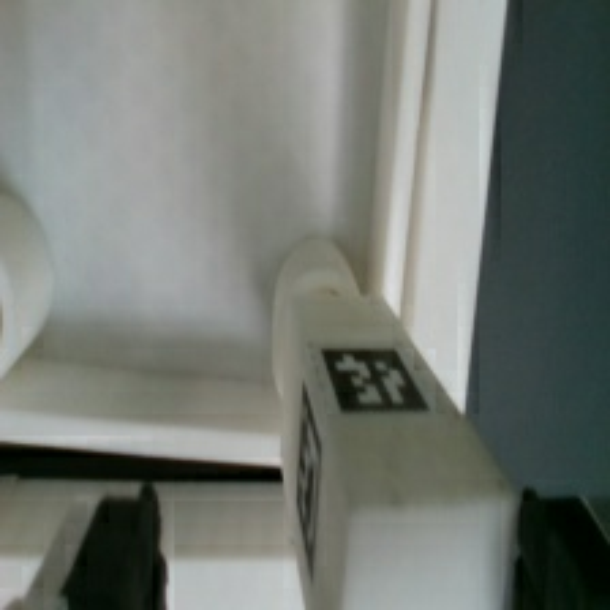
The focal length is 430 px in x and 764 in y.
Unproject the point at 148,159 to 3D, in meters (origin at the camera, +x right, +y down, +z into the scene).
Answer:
(-0.059, -0.029, 0.157)

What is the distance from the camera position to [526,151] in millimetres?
166

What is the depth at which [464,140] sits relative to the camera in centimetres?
13.4

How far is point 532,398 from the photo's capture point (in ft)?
0.604

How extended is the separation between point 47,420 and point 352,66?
0.126 metres

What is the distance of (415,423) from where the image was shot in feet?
0.290

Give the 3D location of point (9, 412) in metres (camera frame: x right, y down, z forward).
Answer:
(-0.101, 0.021, 0.145)

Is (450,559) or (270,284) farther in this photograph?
(270,284)

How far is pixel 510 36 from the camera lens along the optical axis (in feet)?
0.520

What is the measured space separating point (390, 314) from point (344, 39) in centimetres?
6.3

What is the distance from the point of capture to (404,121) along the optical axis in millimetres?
133

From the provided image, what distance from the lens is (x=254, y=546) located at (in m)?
0.160

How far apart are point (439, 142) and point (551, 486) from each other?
115 millimetres

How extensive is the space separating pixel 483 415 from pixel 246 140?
0.118 meters

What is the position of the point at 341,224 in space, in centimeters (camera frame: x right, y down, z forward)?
(1.2, -1.6, 16.5)

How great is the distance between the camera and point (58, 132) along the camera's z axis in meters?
0.154

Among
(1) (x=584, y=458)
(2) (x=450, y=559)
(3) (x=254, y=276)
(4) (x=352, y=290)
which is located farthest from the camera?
(1) (x=584, y=458)

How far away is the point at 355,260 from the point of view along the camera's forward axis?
167 mm

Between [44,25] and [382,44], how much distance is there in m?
0.117

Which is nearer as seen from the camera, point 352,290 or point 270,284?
point 352,290

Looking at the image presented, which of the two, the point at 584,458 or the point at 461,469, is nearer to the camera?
the point at 461,469

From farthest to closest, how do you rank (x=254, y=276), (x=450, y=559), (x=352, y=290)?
(x=254, y=276)
(x=352, y=290)
(x=450, y=559)

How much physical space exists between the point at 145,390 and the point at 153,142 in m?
0.052
